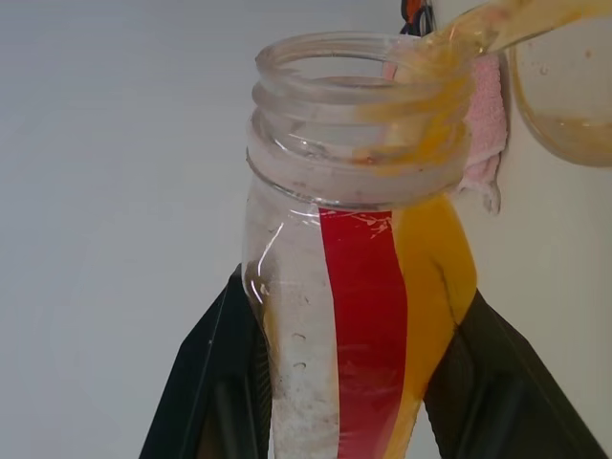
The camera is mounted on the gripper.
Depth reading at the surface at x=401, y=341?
about 64 mm
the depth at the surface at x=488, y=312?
about 67 mm
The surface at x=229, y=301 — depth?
about 73 mm
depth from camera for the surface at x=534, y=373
about 62 mm
